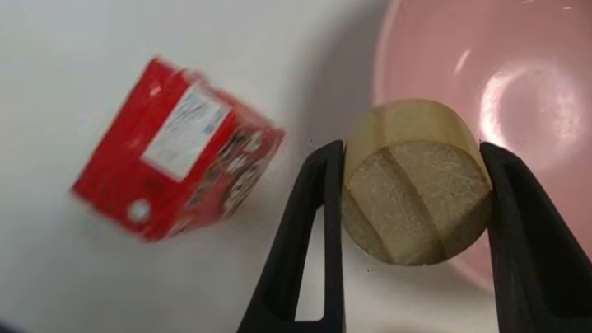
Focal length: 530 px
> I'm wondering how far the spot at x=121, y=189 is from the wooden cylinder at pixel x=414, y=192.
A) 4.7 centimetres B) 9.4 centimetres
B) 9.4 centimetres
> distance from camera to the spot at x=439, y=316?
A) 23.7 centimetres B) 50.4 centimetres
A) 23.7 centimetres
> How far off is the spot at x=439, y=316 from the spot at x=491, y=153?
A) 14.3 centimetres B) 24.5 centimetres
A) 14.3 centimetres
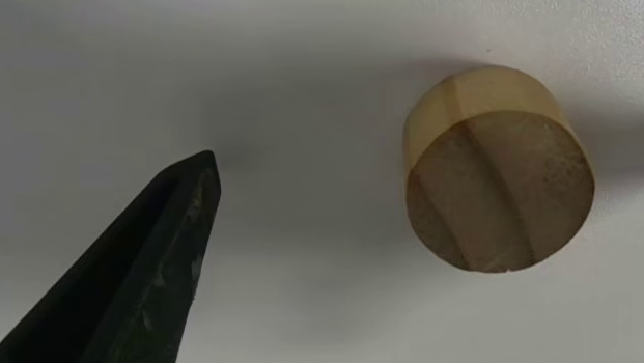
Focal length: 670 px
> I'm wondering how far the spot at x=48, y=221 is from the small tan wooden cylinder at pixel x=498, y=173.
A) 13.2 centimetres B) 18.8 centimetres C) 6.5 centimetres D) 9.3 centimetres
D) 9.3 centimetres
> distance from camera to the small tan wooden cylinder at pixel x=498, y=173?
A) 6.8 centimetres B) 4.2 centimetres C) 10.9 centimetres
C) 10.9 centimetres
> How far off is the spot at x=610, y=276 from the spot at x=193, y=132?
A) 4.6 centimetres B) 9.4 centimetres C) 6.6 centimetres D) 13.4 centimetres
B) 9.4 centimetres
